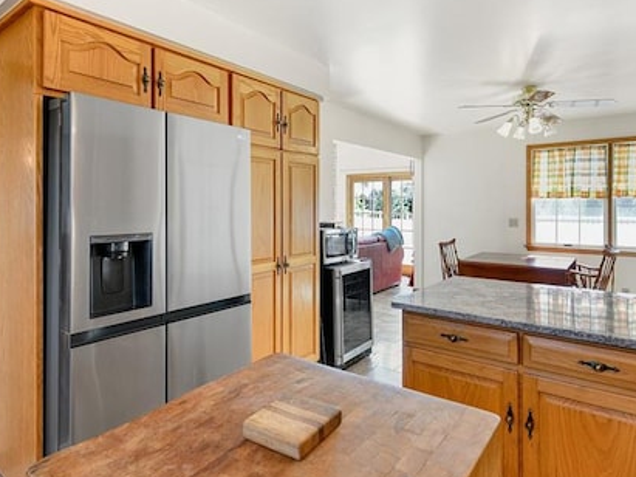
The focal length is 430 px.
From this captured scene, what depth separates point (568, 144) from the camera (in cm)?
529

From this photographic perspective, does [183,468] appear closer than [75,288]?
Yes

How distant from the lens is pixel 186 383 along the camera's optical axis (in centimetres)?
203

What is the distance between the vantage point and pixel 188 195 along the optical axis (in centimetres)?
201

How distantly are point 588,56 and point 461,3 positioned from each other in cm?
142

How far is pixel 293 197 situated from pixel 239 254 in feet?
2.82

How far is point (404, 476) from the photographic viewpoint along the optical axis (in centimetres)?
79

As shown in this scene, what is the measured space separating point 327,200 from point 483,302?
2.73m

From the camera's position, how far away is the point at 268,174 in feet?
9.18

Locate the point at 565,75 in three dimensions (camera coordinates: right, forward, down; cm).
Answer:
(204, 337, -135)

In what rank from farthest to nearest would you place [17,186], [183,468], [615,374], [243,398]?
[17,186] > [615,374] > [243,398] > [183,468]

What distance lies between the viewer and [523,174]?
5.66m

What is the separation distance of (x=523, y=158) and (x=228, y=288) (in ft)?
16.1

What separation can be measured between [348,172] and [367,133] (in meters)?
3.56

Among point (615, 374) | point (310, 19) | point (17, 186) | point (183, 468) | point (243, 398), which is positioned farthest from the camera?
point (310, 19)

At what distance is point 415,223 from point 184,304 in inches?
199

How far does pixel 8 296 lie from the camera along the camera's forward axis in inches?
76.0

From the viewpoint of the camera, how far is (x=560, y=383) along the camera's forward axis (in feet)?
5.36

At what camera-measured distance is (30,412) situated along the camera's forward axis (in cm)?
179

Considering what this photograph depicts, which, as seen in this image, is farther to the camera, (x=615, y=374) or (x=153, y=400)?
(x=153, y=400)

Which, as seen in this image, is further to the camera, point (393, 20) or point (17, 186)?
point (393, 20)

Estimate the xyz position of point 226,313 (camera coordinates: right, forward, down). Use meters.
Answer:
(-0.46, 2.22, 0.37)

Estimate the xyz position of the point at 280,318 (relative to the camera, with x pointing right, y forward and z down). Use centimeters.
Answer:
(-25, 296, 53)
